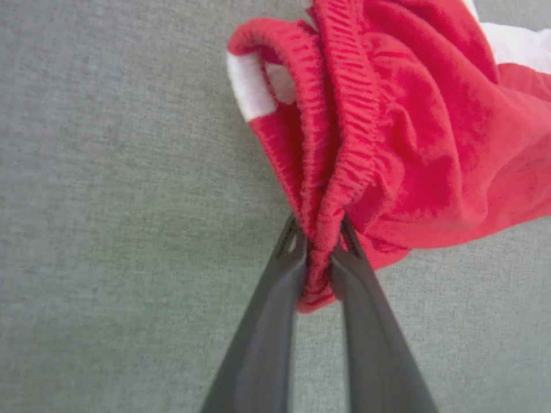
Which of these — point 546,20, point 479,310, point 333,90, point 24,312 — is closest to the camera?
point 333,90

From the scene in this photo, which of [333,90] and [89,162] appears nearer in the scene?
[333,90]

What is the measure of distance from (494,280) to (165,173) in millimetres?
205

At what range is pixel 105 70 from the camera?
0.113m

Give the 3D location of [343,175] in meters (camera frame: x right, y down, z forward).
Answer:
(0.021, -0.010, 0.085)

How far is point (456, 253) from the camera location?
0.522ft

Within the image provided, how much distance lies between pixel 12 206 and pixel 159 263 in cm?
5.4

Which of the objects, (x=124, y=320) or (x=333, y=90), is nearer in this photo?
(x=333, y=90)

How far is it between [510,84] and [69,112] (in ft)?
0.820

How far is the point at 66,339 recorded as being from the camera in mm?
112

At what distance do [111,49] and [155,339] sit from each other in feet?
0.386

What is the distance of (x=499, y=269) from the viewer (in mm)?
170

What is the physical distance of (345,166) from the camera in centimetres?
8.5

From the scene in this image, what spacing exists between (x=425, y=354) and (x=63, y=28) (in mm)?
235

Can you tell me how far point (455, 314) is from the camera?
16.1cm

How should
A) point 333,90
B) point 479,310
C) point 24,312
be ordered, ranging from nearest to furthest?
point 333,90 < point 24,312 < point 479,310

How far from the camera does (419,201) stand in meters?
0.105

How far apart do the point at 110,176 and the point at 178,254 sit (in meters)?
0.040

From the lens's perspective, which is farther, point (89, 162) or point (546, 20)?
point (546, 20)

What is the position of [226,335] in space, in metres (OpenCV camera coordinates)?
(-0.021, 0.056, 0.127)

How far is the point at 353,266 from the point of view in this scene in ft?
0.258

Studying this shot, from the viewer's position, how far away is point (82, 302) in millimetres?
113

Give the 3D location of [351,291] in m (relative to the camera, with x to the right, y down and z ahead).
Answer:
(0.020, 0.022, 0.072)
